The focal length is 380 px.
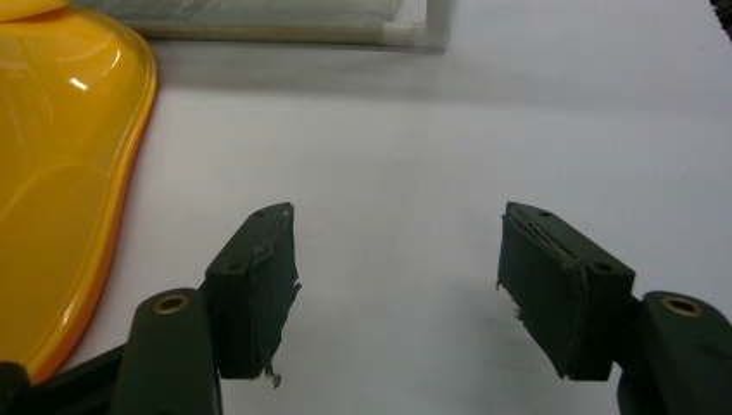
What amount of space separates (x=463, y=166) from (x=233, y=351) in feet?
0.367

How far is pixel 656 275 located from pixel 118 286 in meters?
0.185

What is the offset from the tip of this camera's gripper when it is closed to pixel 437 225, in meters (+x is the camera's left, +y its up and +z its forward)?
(-0.017, 0.000, 0.024)

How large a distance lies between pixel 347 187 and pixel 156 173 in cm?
8.8

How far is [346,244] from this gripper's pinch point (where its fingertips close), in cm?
3.0

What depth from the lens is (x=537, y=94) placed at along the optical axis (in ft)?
0.555

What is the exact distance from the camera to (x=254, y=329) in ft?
0.224

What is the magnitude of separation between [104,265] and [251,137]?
0.078 meters

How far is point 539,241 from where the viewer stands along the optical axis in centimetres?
8.0

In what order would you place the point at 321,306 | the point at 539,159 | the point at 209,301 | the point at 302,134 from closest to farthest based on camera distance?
the point at 209,301
the point at 321,306
the point at 539,159
the point at 302,134

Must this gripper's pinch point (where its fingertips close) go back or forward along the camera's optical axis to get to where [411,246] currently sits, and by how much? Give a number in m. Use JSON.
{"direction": "forward", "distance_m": 0.021}

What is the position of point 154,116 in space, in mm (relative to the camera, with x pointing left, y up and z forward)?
(107, 46, 190)

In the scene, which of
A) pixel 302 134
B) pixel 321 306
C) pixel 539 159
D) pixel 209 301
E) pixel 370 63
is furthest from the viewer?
pixel 370 63

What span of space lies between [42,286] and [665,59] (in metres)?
0.279

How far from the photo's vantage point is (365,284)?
0.417 ft

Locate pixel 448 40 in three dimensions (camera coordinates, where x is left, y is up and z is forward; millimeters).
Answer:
(-44, 88, 197)

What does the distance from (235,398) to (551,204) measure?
12.2cm

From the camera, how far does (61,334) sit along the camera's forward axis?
123mm

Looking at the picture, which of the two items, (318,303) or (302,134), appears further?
(302,134)

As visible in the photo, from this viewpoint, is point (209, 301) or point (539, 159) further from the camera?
point (539, 159)

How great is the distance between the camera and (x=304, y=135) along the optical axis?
0.558ft

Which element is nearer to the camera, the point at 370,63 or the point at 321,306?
the point at 321,306

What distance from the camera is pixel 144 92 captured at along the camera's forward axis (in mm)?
186

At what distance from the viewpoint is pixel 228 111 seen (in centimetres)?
18.5

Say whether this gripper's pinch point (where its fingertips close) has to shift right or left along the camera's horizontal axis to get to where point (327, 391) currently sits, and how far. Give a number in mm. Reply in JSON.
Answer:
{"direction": "left", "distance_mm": 20}

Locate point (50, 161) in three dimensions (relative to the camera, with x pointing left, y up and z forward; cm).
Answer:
(13.7, 2.0, 16.2)

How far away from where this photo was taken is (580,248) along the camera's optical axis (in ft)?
0.240
